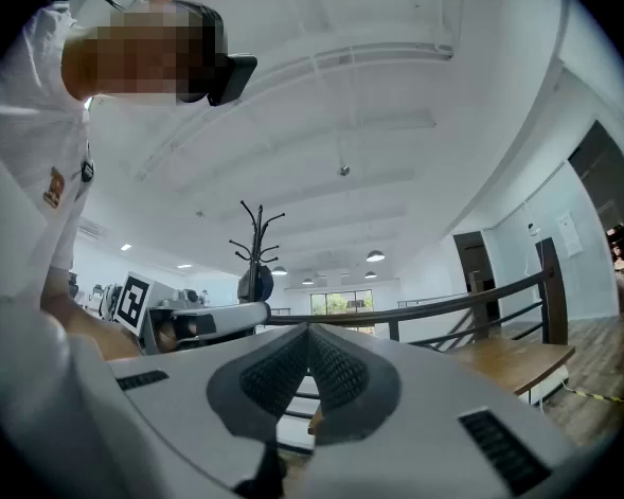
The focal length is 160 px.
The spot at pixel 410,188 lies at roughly 3857 mm from the camera.
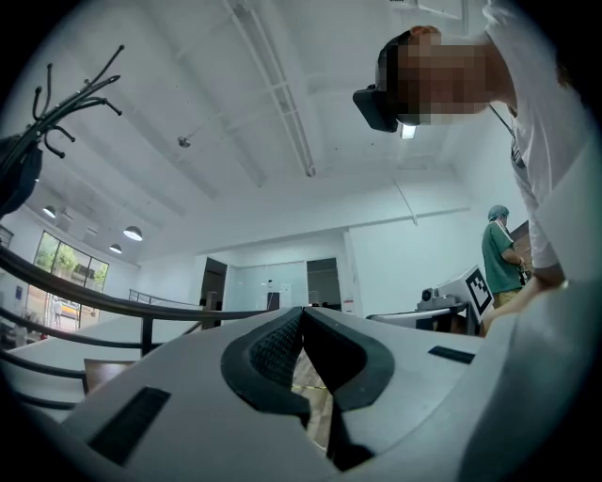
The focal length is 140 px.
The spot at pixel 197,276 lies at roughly 3357 mm from the camera.
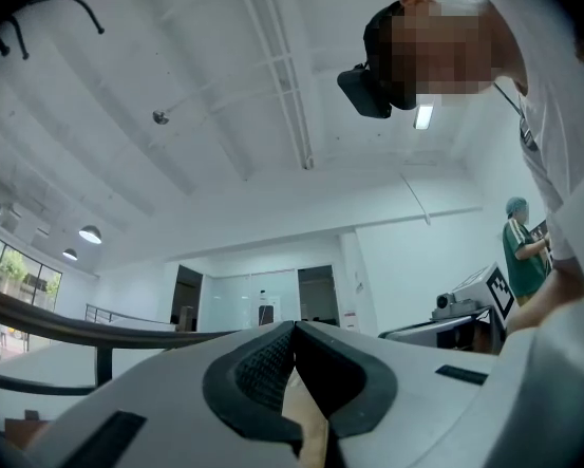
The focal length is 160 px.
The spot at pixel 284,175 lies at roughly 3070 mm from the camera.
